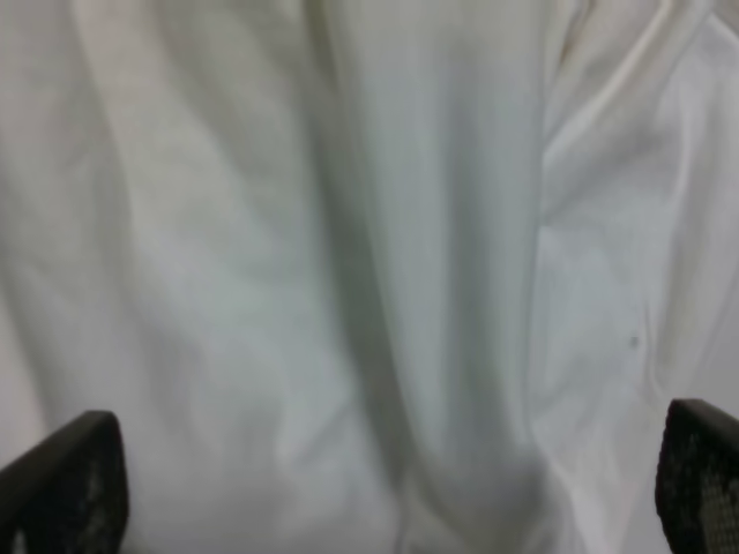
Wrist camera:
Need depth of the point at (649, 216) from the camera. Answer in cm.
24.6 cm
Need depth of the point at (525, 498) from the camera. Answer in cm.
23.1 cm
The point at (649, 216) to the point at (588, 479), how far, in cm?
9.5 cm
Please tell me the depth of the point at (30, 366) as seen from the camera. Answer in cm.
19.6 cm
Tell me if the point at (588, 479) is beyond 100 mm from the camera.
yes
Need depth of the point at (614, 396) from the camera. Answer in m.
0.251 m
